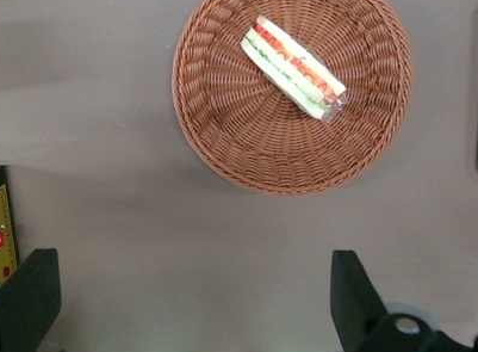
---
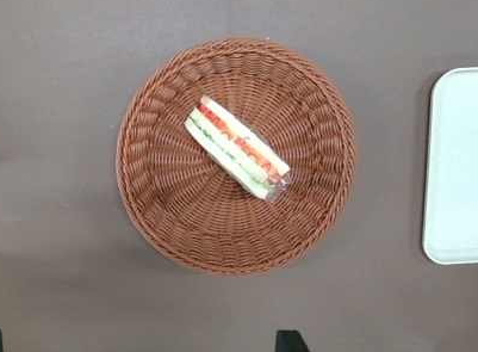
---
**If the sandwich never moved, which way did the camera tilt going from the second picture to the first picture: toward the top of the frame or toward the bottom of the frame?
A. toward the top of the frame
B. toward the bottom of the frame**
B. toward the bottom of the frame

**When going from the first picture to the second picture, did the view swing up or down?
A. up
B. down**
A. up

